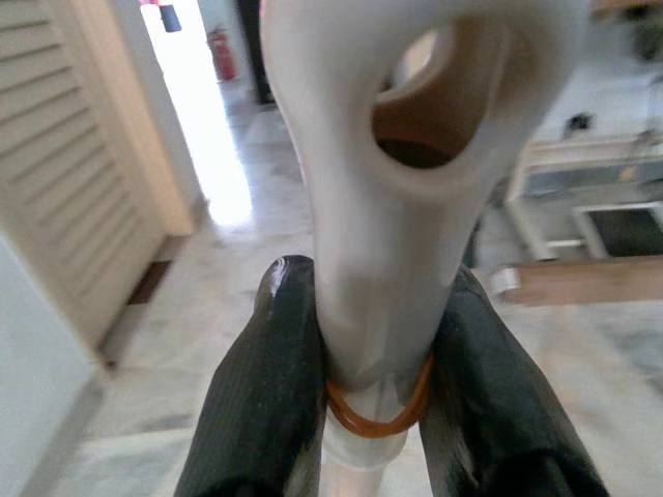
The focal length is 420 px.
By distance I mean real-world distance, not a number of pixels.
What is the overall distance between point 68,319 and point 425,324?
1107mm

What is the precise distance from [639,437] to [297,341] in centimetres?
107.5

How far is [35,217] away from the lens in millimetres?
1028

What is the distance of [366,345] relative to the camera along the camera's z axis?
6.5cm

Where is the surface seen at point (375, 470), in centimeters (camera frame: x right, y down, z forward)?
(1.0, 5.8, 10.8)

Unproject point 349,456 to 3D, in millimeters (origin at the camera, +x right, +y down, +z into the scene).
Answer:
(3, 43, 87)

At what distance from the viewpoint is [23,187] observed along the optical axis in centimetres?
100.5

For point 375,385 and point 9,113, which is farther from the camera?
point 9,113

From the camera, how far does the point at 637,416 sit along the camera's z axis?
0.884 m

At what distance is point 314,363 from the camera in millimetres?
65

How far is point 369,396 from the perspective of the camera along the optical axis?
0.237 ft

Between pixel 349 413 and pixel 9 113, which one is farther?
pixel 9 113

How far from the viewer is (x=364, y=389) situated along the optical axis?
0.235 ft

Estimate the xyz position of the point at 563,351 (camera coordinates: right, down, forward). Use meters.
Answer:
(0.545, 0.251, 1.011)

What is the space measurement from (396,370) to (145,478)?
3.367ft

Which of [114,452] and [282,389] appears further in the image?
[114,452]

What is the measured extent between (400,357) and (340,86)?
42mm

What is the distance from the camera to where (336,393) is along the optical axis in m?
0.074

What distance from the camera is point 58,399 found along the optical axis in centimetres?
92.5
